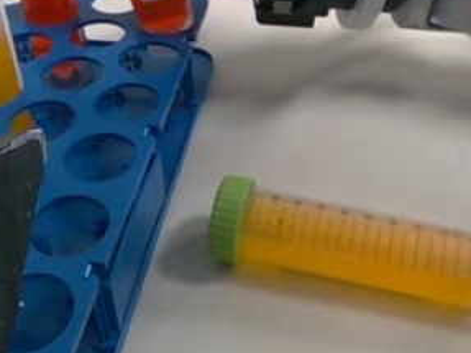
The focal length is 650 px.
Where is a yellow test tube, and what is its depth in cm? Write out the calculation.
Position in the image: (263, 229)
Opposite edges: (358, 282), (373, 213)
Apparent size = √((373 − 358)² + (282 − 213)²) = 71 px
Physical size ≈ 2.6 cm
Distance = focal length × physical size / apparent size = 650 × 2.6 / 71 = 23.8 cm
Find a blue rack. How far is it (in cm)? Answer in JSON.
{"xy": [114, 105], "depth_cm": 28.0}
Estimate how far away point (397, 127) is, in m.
0.318
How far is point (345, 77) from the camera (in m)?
0.354
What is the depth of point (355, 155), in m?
0.304
